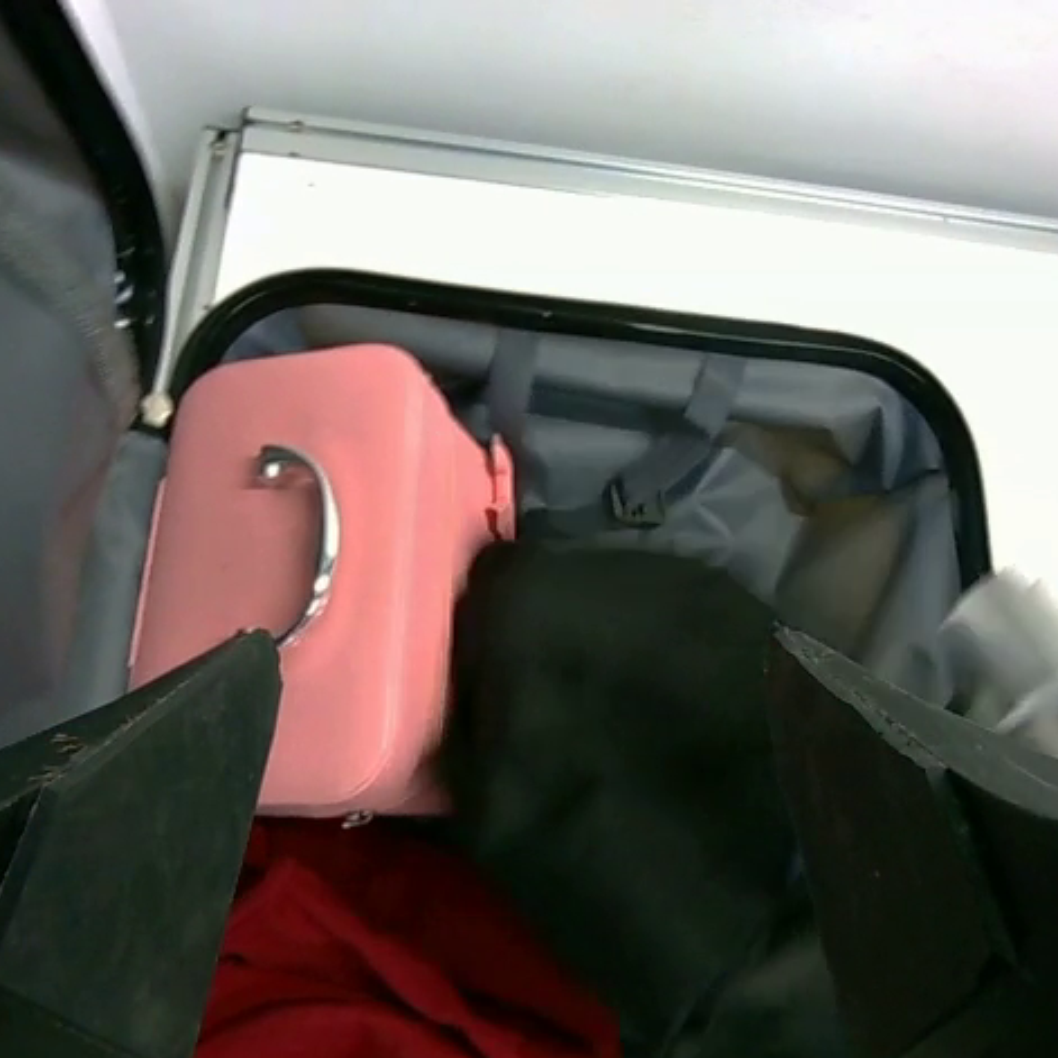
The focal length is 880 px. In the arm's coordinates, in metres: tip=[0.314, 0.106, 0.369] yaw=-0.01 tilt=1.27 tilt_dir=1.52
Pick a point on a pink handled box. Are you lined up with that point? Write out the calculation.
Pink handled box: at (331, 504)
Spot straight below the gripper: (469, 800)
Gap right in the picture ≈ -0.060 m
Gap up in the picture ≈ 0.108 m
Picture right, in the arm's axes = (cos(yaw), sin(yaw)) = (cos(-0.01), sin(-0.01)) = (1.000, -0.010)
Picture up, in the arm's axes = (-sin(yaw), cos(yaw)) = (0.010, 1.000)
Move = gap right · picture right + gap up · picture up = -0.060 · (1.000, -0.010) + 0.108 · (0.010, 1.000) = (-0.059, 0.109) m
New position = tip + move = (0.314, 0.106) + (-0.059, 0.109) = (0.255, 0.215) m
Length of the move = √((-0.059)² + 0.109²) = 0.124 m
Lined up (within 0.02 m)? 0.124 ≥ 0.02, so no
